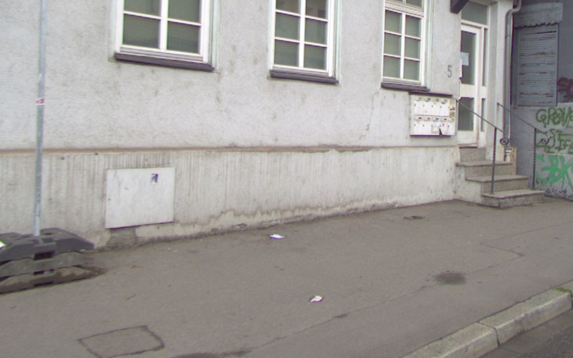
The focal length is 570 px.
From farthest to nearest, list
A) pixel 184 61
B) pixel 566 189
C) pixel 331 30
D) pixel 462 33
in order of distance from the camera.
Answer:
pixel 566 189
pixel 462 33
pixel 331 30
pixel 184 61

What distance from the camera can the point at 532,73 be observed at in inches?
427

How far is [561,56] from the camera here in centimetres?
1032

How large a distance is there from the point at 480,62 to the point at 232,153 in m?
5.74

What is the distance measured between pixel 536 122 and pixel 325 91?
554cm

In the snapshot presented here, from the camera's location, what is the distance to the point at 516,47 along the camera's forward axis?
11.0 m

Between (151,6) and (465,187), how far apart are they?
19.3 feet

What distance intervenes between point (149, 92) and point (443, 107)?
5021 millimetres

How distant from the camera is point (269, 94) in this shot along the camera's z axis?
6.67m

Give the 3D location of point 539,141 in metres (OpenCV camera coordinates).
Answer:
(4.80, -0.70, 10.78)

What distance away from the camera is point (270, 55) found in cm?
661

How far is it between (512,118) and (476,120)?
1.38 meters

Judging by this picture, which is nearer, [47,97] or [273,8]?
[47,97]

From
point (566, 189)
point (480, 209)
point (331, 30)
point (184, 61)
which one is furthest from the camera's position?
point (566, 189)

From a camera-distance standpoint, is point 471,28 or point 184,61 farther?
point 471,28

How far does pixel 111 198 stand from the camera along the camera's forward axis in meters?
5.37

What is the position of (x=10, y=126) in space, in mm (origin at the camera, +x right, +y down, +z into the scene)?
(-2359, -434, 4842)

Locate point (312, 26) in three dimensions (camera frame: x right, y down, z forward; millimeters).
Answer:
(338, -1923, 7272)

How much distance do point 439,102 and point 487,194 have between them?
1568mm

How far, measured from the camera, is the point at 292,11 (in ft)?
22.8

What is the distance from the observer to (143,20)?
574cm

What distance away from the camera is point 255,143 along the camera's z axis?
6597mm

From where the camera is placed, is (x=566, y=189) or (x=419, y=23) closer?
(x=419, y=23)
